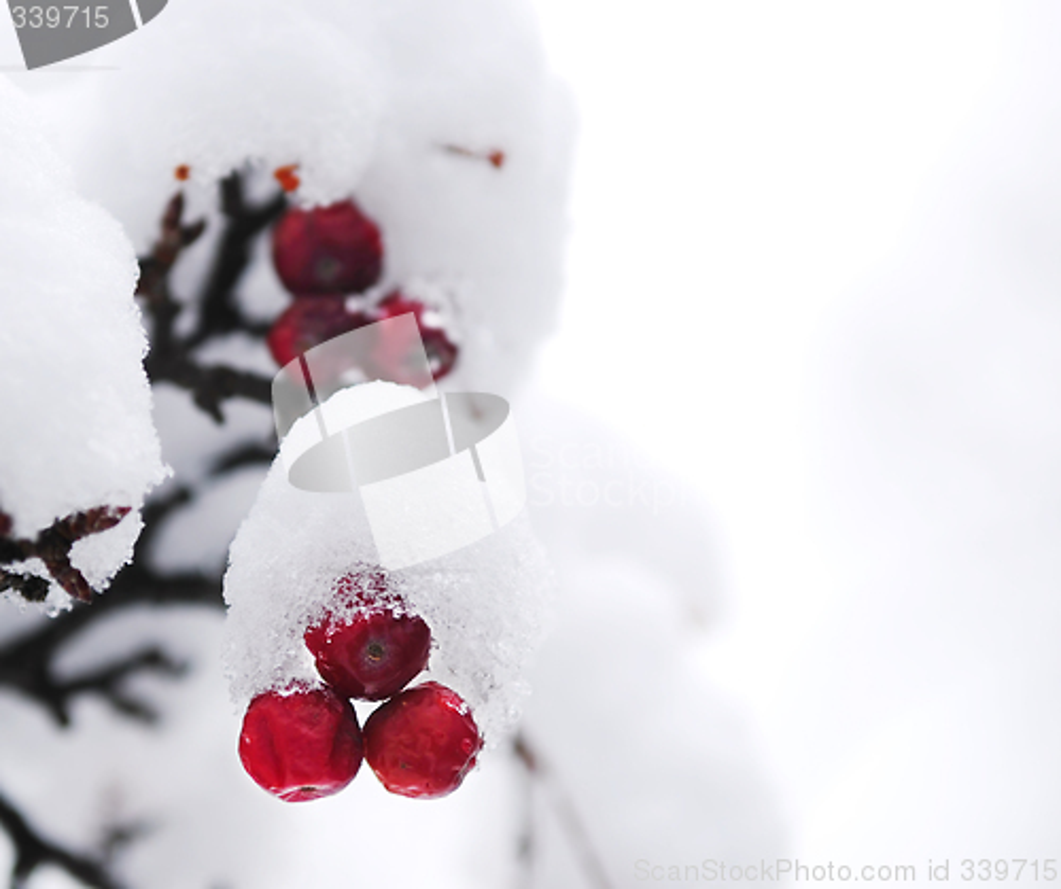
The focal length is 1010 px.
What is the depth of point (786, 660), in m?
0.14
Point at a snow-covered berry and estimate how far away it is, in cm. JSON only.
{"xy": [423, 741], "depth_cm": 8.1}
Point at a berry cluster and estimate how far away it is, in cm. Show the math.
Location: (327, 718)
Endpoints: (262, 786), (429, 652)
Size in pixels = √((429 − 262)² + (786 − 652)²) = 214 px
Physical size ≈ 1.7 cm
Distance from the camera = focal length × physical size / size in pixels = 1010 × 1.7 / 214 = 8.0 cm
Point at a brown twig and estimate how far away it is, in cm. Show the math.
Location: (211, 300)
Endpoints: (196, 404), (225, 179)
Size in pixels = √((225 − 196)² + (404 − 179)²) = 227 px
Physical size ≈ 2.7 cm
Distance from the camera = focal length × physical size / size in pixels = 1010 × 2.7 / 227 = 12.0 cm
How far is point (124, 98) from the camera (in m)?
0.11
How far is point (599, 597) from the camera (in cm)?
13.2
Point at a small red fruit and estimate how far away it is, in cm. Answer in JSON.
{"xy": [300, 743], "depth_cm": 8.0}
